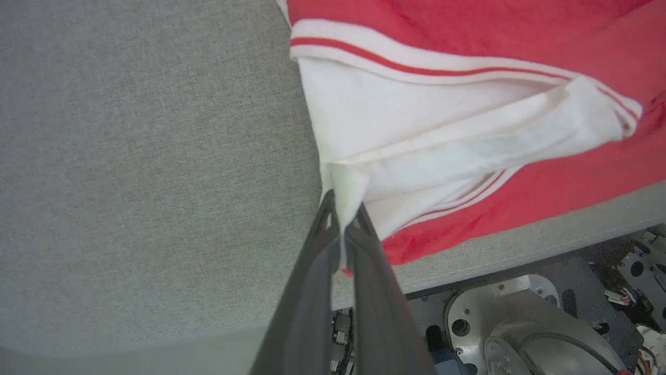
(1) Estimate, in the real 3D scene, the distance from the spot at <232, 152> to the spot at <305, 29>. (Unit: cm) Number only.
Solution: 7.7
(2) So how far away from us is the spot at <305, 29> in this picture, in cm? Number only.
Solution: 12.5
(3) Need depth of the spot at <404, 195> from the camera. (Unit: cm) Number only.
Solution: 13.4
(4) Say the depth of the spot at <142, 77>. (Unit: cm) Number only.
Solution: 14.3
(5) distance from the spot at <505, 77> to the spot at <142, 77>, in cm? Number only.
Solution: 20.5
